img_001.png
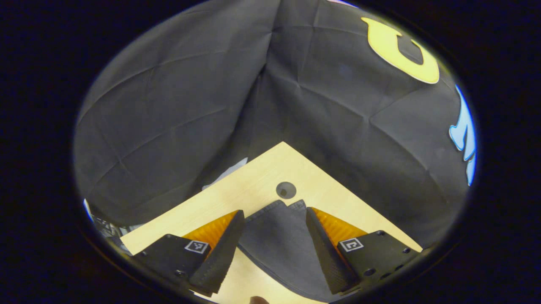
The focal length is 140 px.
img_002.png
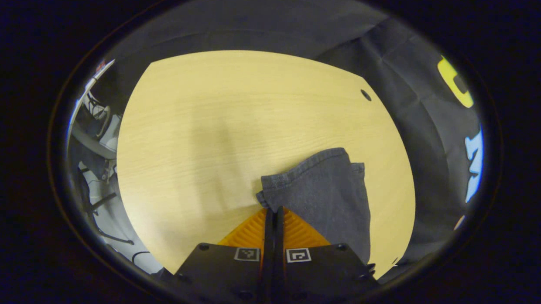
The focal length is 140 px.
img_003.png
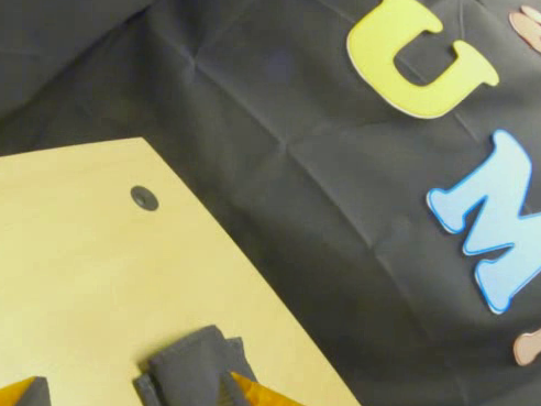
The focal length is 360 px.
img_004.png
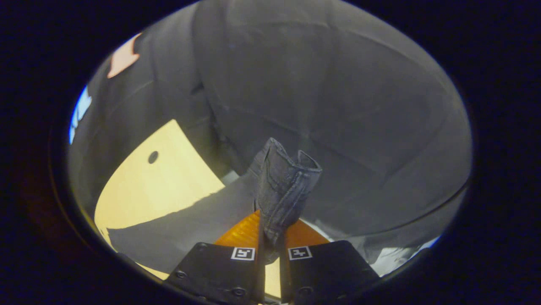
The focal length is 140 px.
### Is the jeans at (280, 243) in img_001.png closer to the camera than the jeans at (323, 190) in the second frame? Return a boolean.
false

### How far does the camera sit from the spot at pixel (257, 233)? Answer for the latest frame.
85 millimeters

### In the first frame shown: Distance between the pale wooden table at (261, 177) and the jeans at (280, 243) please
216 millimeters

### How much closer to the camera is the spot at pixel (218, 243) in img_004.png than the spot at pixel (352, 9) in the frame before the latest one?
613 millimeters

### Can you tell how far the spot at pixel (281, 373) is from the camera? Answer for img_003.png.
554 millimeters

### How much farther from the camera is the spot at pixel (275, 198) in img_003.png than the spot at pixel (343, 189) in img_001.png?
414 millimeters

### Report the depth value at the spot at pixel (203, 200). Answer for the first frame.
312 millimeters

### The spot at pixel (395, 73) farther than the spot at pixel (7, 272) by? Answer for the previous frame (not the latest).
398 millimeters

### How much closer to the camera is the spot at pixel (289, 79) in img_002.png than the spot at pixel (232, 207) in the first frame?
63 millimeters

